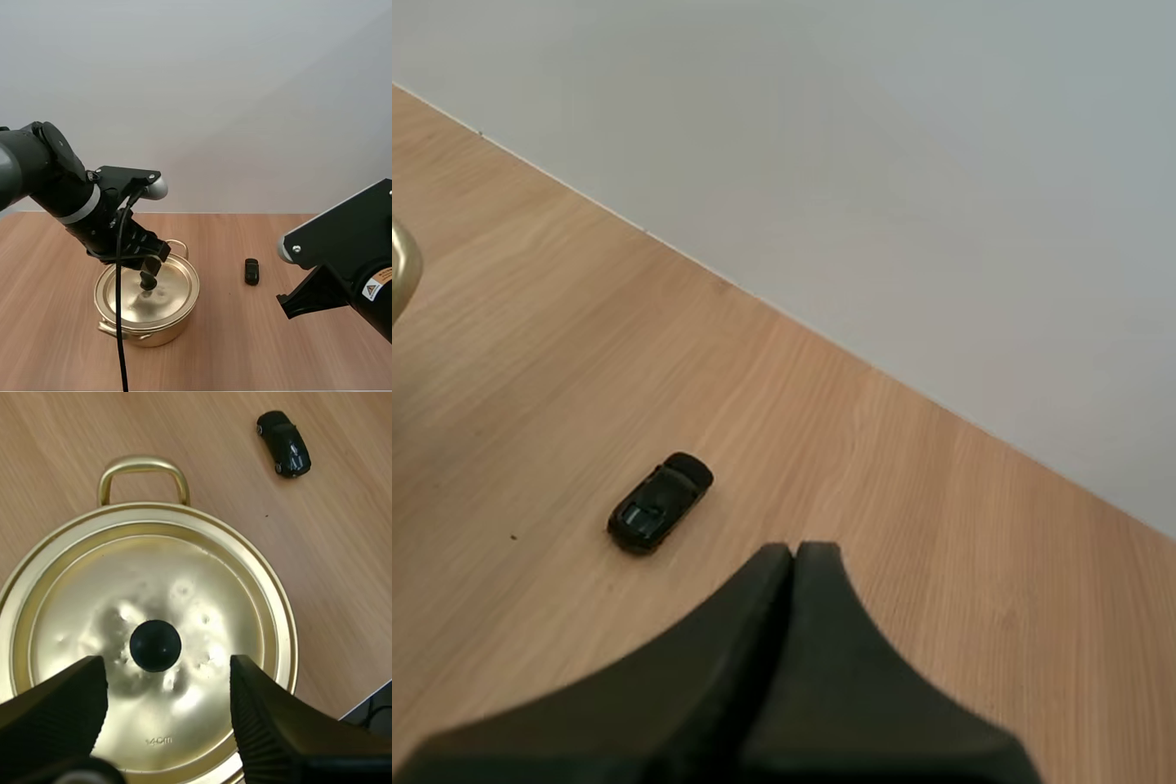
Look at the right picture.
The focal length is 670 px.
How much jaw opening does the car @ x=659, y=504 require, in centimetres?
2.7 cm
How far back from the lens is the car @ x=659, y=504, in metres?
0.330 m
